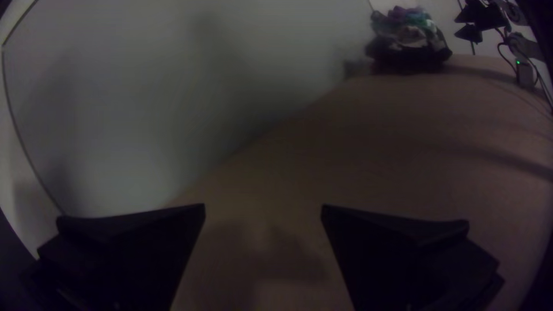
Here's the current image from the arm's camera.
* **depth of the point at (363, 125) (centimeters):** 32.2
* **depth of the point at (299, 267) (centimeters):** 17.2
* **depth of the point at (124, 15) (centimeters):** 42.0
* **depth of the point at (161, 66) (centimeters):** 53.5
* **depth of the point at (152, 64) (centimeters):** 52.0
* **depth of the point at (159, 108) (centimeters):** 57.1
